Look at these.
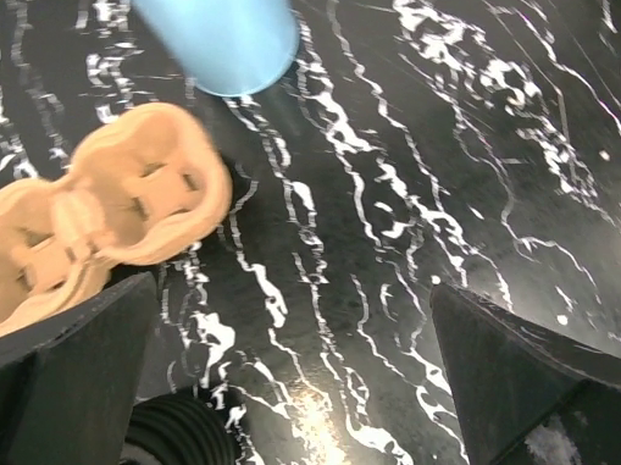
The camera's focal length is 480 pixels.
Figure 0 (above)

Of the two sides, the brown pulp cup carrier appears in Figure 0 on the left.
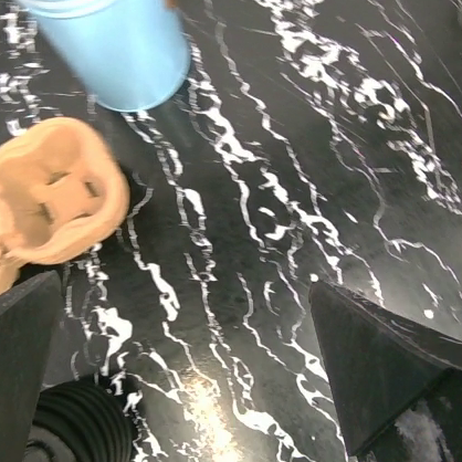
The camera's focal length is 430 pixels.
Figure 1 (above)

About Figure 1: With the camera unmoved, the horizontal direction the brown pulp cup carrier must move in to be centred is right.
